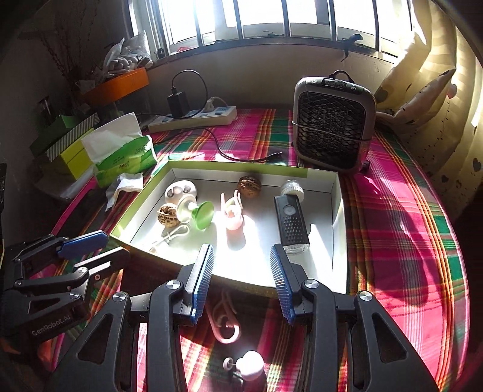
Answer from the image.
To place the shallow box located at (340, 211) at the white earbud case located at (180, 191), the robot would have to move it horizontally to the left in the image.
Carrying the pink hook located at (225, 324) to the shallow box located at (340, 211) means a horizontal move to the right in the frame.
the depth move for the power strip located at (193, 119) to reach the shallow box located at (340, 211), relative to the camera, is closer
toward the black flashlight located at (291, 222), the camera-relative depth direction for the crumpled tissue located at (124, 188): closer
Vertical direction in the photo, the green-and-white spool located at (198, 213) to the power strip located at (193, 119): up.
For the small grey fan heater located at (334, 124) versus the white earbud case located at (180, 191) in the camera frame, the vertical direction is up.
